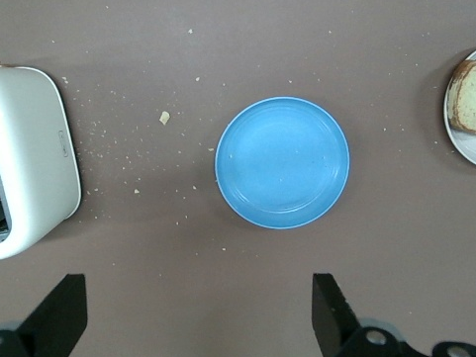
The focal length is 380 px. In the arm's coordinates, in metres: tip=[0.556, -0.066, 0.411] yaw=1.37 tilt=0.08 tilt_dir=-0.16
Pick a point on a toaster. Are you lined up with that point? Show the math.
Toaster: pixel (24, 143)
Where the gripper would land: (217, 132)
Offset right in the image ≈ -0.215 m
Offset up in the image ≈ 0.014 m (measured parallel to the ground, though from here the point appears below the landing spot)
Image right, in the arm's axes = (cos(yaw), sin(yaw)) = (cos(1.37), sin(1.37)) = (0.199, 0.980)
Image up, in the arm's axes = (-sin(yaw), cos(yaw)) = (-0.980, 0.199)
Move = offset right · image right + offset up · image up = -0.215 · (0.199, 0.980) + 0.014 · (-0.980, 0.199) = (-0.057, -0.208) m
Target = tip + move = (0.556, -0.066) + (-0.057, -0.208) = (0.499, -0.274) m
Length of the move = √((-0.057)² + (-0.208)²) = 0.216 m
Lined up (within 0.02 m)? 0.216 ≥ 0.02, so no
